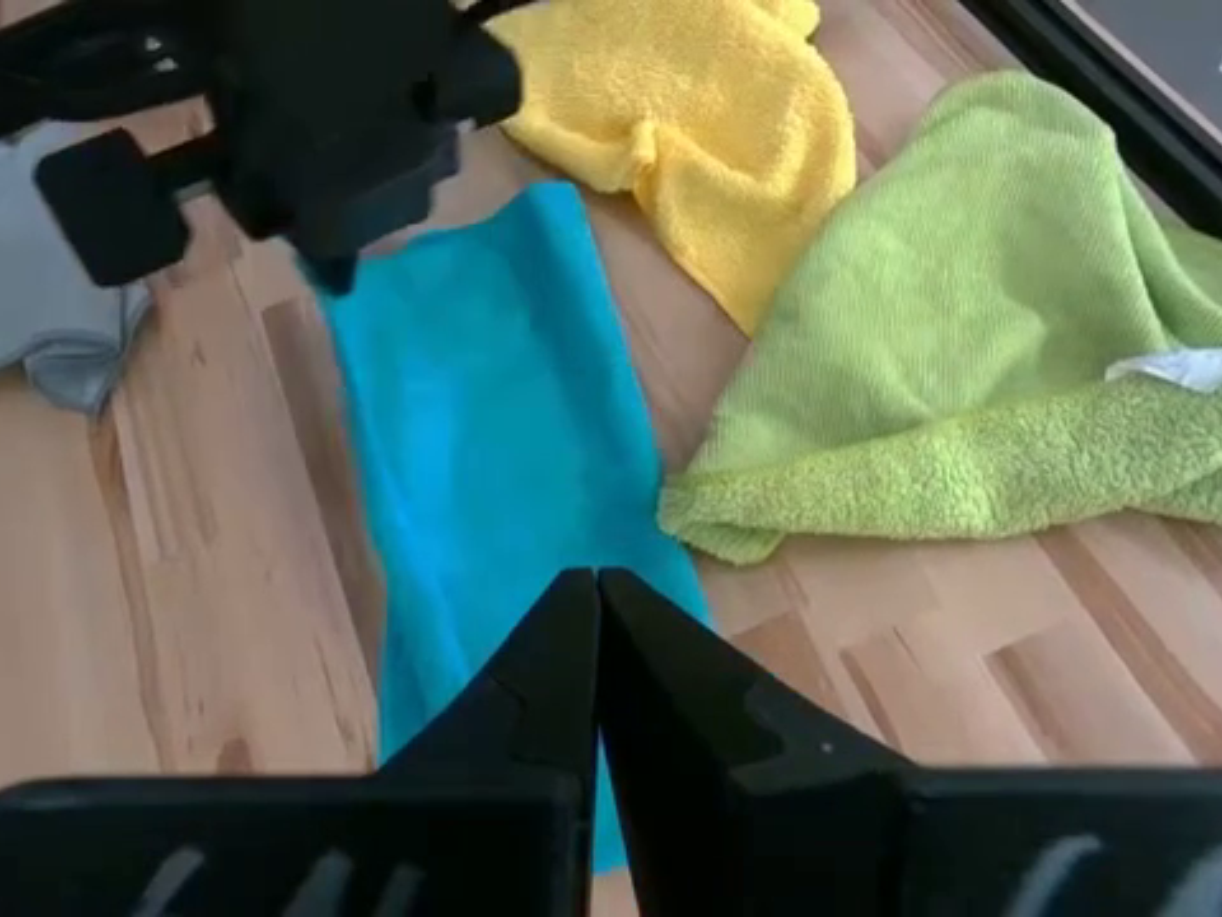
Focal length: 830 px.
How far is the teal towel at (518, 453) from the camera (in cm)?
36.3
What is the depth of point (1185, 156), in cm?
36.3
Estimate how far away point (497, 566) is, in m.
0.349
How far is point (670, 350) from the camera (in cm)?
38.1
